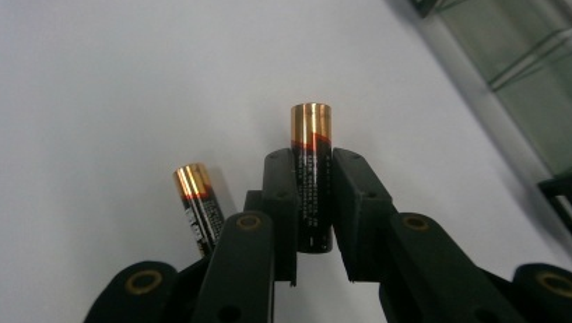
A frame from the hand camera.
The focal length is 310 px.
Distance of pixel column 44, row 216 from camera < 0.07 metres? No
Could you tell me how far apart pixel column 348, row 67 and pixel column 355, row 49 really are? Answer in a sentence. The direct distance between pixel column 348, row 67 and pixel column 355, row 49 works out to 0.011 metres.
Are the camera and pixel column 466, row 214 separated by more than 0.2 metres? No
